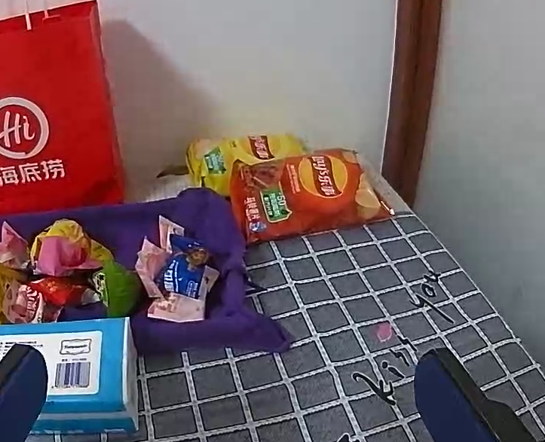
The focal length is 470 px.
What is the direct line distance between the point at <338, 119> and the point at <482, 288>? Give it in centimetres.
36.7
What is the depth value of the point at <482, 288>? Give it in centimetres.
68.0
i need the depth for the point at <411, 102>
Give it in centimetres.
74.7
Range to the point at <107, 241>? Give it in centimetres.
55.1
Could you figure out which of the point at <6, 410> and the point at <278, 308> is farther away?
point at <278, 308>
